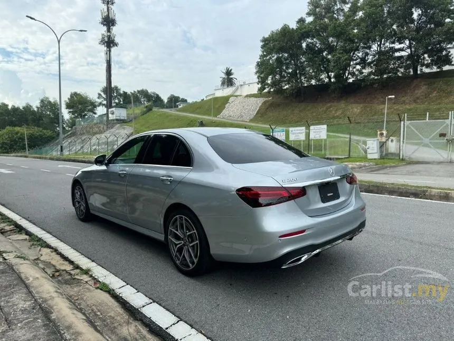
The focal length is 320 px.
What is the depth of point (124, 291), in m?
3.22
